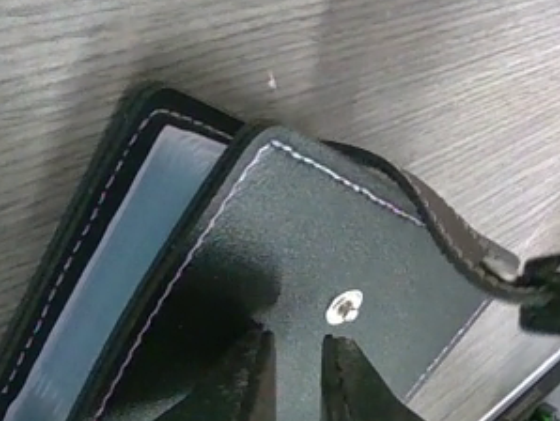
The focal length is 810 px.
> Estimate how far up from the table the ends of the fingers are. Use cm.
2.5 centimetres.
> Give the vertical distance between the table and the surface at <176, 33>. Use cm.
0.0 centimetres.
